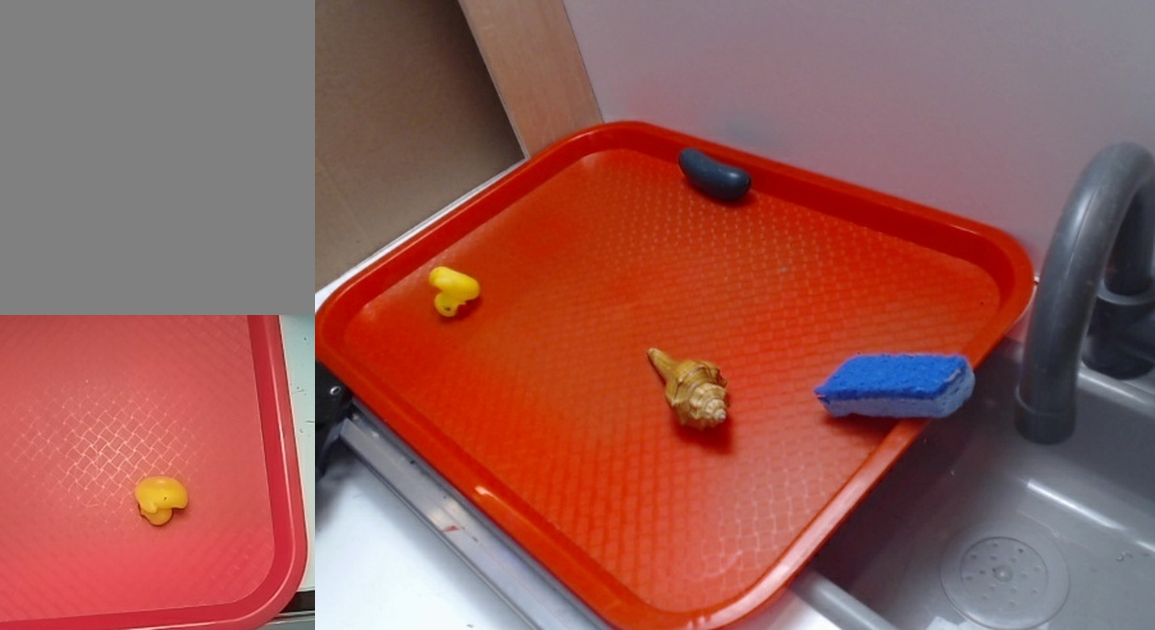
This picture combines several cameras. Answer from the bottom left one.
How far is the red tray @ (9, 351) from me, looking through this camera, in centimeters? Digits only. 30.7
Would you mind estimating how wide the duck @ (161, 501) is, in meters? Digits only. 0.034
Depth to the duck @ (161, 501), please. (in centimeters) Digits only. 28.1
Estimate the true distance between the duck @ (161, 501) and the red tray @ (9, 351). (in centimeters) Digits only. 15.9
